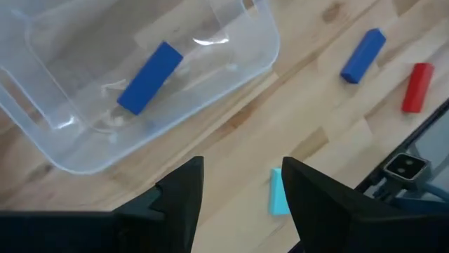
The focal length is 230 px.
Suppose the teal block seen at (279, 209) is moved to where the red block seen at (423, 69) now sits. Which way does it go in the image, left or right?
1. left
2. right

2

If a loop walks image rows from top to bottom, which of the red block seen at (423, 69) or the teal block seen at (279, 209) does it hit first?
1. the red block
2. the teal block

1

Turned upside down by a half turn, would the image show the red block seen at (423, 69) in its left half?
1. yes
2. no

1

